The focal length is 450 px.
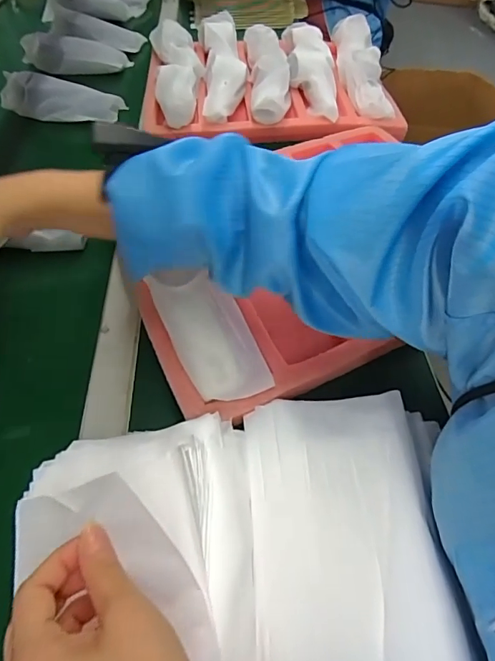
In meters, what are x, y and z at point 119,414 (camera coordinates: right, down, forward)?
(-0.115, 0.070, 0.434)

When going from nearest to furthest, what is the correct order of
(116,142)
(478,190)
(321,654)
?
1. (478,190)
2. (321,654)
3. (116,142)

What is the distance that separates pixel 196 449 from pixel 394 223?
227mm

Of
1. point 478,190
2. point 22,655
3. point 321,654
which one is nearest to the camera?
point 478,190

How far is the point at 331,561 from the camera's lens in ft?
1.048

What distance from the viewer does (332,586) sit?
1.031 feet

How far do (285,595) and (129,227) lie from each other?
0.868 feet

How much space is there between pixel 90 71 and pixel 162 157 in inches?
23.90

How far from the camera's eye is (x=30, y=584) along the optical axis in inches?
10.94

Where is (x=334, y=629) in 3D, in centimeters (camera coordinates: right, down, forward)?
(5.3, 17.2, 30.7)

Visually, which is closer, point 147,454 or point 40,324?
point 147,454

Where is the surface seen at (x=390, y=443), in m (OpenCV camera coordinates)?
(0.116, 0.086, 0.379)

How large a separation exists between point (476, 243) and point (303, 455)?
208mm

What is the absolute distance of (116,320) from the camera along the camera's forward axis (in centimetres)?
48.5

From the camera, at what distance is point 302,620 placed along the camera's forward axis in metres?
0.307

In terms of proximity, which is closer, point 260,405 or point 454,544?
point 454,544

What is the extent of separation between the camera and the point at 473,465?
27.0 cm

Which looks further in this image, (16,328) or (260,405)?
(16,328)

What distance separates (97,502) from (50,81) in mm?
658

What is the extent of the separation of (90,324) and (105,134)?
377 mm

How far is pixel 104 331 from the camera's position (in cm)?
48.3

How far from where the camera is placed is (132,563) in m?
0.309

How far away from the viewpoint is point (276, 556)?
32.1 cm
